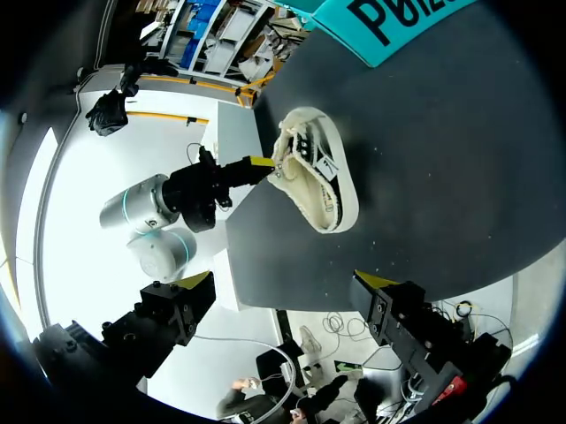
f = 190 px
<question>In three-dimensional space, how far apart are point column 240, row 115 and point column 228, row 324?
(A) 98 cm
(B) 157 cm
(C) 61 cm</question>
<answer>B</answer>
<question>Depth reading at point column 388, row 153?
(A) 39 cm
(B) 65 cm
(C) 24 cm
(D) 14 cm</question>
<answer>C</answer>
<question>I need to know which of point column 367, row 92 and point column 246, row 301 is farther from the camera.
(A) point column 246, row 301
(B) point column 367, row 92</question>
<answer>A</answer>
